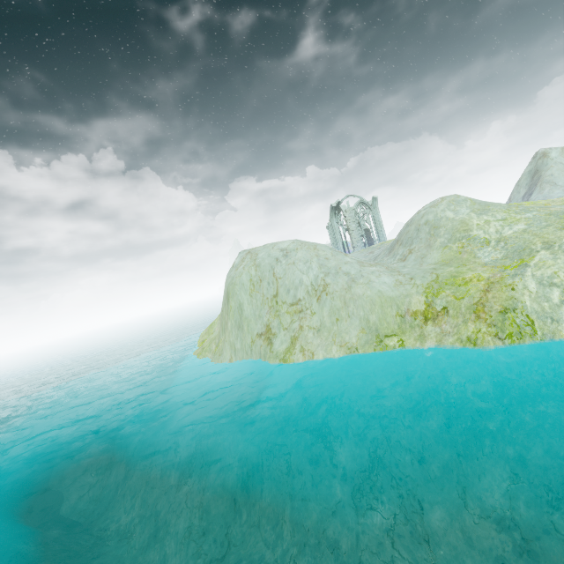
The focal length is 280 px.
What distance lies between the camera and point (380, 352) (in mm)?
15805

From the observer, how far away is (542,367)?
11.5m

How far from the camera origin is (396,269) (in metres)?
20.1

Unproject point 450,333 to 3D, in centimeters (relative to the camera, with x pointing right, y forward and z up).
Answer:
(857, 1431, -262)

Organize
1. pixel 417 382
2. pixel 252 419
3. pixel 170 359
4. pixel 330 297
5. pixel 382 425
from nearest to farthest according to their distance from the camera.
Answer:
1. pixel 382 425
2. pixel 417 382
3. pixel 252 419
4. pixel 330 297
5. pixel 170 359

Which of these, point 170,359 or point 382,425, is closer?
point 382,425

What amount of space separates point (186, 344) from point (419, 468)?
48.2 meters

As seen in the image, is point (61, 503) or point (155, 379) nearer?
point (61, 503)

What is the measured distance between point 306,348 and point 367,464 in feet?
24.9

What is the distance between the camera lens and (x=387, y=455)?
12.0m

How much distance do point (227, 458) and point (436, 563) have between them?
393 inches

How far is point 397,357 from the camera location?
49.5ft

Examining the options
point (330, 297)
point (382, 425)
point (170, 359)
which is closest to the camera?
point (382, 425)

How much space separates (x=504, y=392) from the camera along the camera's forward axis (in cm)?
1157

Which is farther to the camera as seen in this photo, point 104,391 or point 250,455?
point 104,391

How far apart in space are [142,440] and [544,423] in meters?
22.9

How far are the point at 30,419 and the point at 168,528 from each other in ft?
88.6

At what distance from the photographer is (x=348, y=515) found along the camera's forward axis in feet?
36.1

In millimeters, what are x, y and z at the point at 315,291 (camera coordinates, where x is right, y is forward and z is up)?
(2366, 20188, -662)

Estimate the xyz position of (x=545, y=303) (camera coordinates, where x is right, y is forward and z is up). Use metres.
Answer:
(11.67, 12.52, -0.96)

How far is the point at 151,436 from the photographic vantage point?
2008 centimetres

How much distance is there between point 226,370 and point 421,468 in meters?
15.1

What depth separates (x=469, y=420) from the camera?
37.7ft
